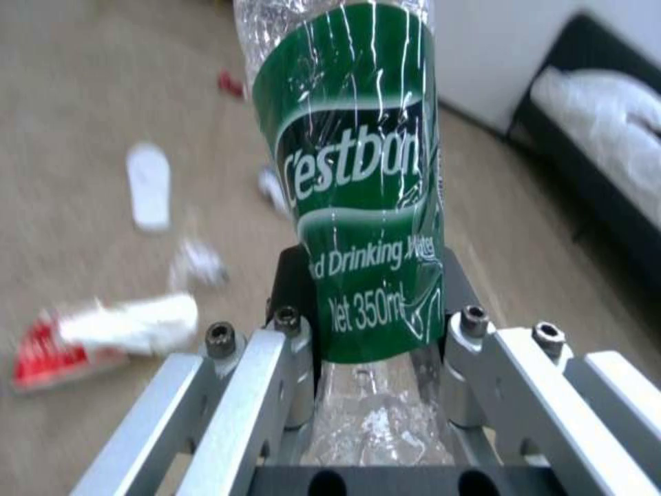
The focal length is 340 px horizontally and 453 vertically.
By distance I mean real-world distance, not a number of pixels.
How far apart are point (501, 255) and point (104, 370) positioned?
156.8cm

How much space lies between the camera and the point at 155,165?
3.246 ft

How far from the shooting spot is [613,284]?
6.259ft

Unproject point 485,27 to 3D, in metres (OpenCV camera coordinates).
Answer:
(1.075, -1.178, 2.349)

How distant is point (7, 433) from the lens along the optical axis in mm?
532

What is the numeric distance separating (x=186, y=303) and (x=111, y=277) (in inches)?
7.21

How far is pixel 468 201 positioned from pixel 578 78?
126.6 centimetres

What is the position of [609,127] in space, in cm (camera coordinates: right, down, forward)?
(161.9, -53.8, 195.1)

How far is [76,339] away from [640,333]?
227.5 cm

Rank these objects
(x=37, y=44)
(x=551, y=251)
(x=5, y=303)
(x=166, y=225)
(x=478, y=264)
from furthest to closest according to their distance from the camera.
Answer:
(x=551, y=251)
(x=478, y=264)
(x=37, y=44)
(x=166, y=225)
(x=5, y=303)

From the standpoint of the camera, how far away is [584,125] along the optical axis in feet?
6.944

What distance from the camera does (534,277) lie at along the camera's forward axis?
1.594 meters

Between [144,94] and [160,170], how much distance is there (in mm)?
338

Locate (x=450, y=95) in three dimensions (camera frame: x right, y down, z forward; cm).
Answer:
(91.6, -89.8, 259.0)

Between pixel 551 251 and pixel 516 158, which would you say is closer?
pixel 551 251

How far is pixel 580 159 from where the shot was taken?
2.187m

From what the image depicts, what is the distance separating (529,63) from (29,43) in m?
2.887

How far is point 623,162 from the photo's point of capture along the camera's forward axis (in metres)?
1.853

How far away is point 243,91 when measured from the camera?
1.427 m

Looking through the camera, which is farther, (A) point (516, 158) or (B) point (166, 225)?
(A) point (516, 158)

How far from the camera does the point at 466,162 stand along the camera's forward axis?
2128 mm

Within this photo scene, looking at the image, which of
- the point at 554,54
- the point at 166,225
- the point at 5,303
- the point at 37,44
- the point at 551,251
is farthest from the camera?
the point at 554,54

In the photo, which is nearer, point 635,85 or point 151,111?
point 151,111
